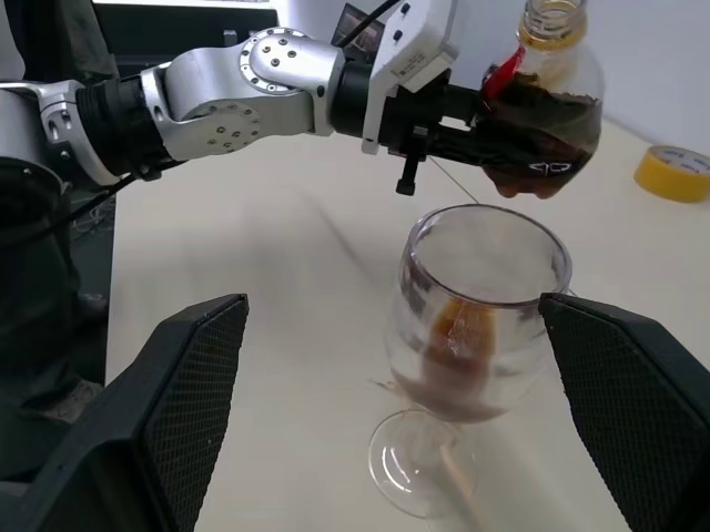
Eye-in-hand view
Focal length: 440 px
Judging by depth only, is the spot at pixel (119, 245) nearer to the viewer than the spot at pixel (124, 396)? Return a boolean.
False
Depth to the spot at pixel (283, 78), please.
27 cm.
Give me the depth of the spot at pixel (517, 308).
15 cm.
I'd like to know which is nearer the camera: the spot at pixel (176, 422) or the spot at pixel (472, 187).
The spot at pixel (176, 422).
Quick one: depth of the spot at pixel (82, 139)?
27 cm.
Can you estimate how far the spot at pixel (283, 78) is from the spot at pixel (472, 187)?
31 cm.
